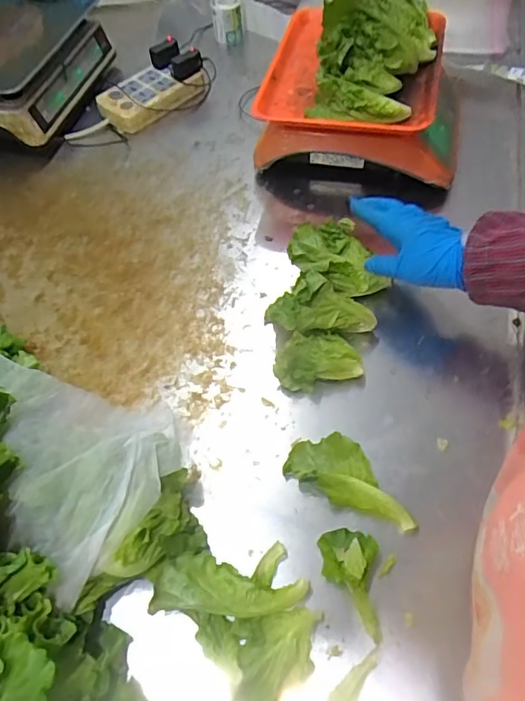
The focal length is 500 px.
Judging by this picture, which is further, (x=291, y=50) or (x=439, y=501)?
(x=291, y=50)

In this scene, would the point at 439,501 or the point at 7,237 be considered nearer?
the point at 439,501

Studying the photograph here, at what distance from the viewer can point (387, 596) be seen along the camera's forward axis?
0.455 meters

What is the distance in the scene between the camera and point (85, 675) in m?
0.383

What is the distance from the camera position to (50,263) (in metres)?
0.711

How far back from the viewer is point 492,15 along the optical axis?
1.014 meters

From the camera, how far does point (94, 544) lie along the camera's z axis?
42.4 centimetres

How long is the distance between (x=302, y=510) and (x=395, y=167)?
19.07 inches

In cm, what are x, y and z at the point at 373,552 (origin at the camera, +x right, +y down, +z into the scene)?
(10.2, 18.6, 46.4)

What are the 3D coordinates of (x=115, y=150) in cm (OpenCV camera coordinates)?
(-24.0, -32.5, 81.8)

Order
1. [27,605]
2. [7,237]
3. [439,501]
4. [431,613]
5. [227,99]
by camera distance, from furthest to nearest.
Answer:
1. [227,99]
2. [7,237]
3. [439,501]
4. [431,613]
5. [27,605]

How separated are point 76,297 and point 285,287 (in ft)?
0.925

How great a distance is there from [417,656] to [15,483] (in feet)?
1.226

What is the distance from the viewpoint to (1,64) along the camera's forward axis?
84.2 centimetres

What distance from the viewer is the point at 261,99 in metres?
0.673

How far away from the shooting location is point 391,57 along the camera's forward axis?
658 millimetres

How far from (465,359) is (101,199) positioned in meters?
0.577

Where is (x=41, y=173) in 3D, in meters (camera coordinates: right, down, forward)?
(-0.353, -0.283, 0.804)

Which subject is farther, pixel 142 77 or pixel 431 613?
pixel 142 77

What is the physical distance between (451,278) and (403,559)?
0.927 ft

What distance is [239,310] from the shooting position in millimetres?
648

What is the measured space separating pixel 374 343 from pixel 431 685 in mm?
351

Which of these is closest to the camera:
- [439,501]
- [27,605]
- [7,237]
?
[27,605]
